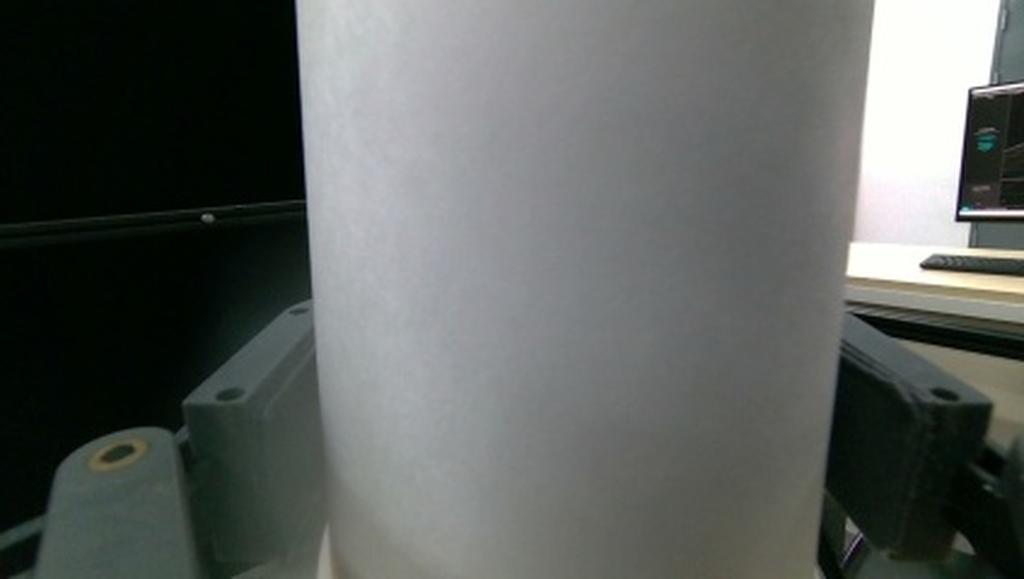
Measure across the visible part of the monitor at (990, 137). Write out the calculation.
Real span ≈ 35.0 cm
Edges: (990, 85), (990, 220)
Span in pixels = 220 - 85 = 135 px
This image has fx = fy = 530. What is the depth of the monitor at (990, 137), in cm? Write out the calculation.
Distance = focal length * real span / span in pixels = 530 * 35.0 / 135 = 137.4 cm
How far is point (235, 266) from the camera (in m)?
1.093
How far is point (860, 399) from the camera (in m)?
0.073
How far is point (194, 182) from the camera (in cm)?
102.6
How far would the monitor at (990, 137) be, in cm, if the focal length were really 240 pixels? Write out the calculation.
Distance = focal length * real span / span in pixels = 240 * 35.0 / 135 = 62.2 cm
